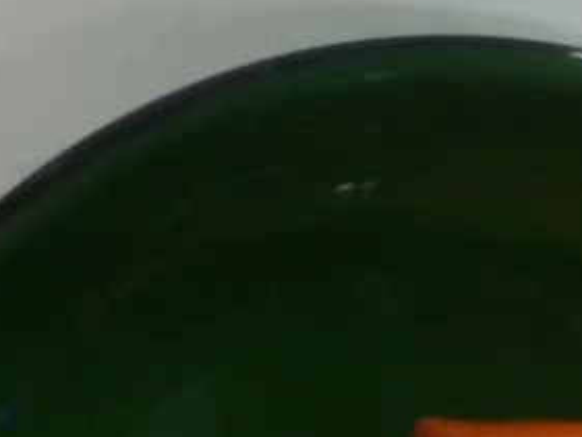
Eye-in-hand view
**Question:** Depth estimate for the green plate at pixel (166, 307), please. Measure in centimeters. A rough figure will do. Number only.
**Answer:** 24

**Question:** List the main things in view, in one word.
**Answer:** Dish

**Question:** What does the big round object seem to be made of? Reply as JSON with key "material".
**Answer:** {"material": "something glossy, possibly plastic"}

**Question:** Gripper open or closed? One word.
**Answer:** Unclear

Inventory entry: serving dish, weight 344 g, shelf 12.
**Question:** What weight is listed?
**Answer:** 344 g

